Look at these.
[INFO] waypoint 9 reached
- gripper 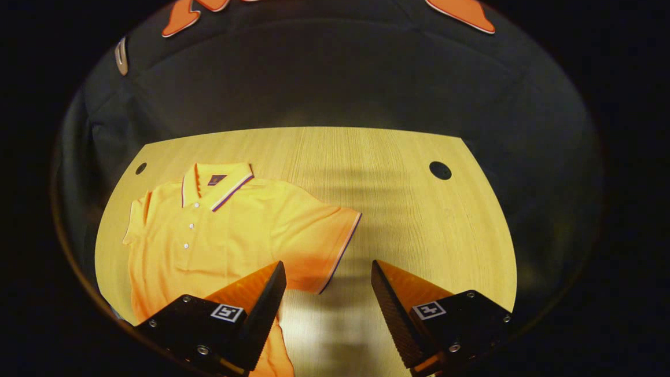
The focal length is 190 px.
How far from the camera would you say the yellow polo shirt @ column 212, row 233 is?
238 mm

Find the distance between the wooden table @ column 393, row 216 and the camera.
270 mm

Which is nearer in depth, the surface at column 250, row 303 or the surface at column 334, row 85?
the surface at column 250, row 303

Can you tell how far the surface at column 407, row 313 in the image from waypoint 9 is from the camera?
69 mm

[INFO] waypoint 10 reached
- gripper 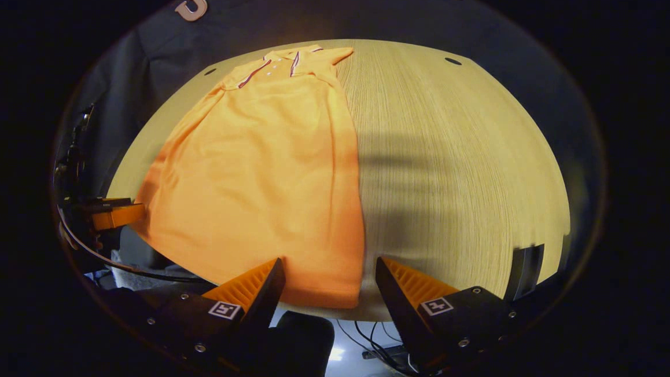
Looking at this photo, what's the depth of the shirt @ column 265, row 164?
186 mm

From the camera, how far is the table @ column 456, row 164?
169 mm

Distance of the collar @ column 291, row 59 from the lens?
340 mm

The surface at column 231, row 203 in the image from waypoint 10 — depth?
169 mm

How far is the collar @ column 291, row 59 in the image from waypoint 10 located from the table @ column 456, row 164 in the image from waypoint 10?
436 mm

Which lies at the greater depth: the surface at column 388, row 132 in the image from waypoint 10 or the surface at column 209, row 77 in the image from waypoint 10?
the surface at column 209, row 77 in the image from waypoint 10

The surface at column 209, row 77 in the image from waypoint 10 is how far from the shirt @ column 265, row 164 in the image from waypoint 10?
557 mm

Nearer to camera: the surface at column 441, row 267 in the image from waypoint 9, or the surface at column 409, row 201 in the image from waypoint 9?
the surface at column 441, row 267 in the image from waypoint 9

